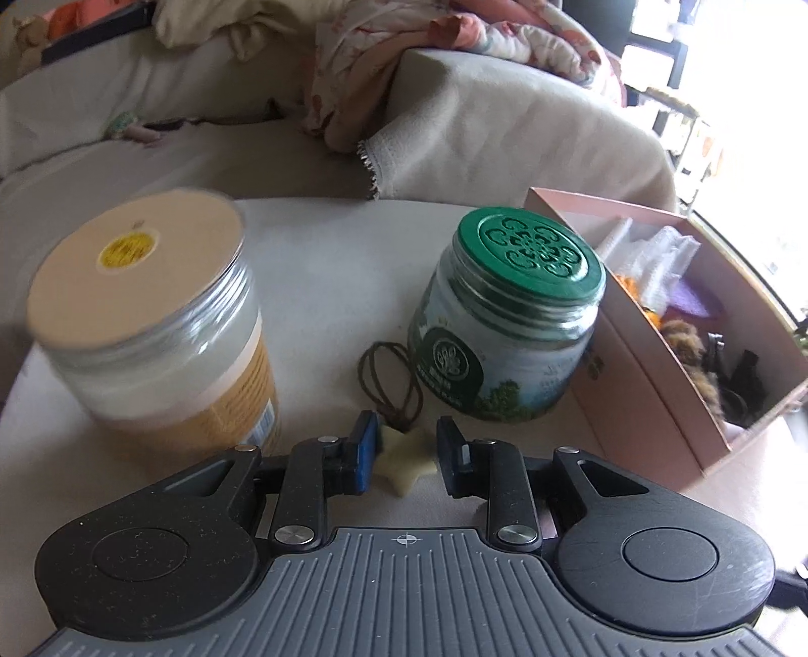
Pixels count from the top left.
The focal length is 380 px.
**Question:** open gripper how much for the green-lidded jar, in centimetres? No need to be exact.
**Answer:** 7

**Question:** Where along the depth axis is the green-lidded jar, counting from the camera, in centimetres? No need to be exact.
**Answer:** 14

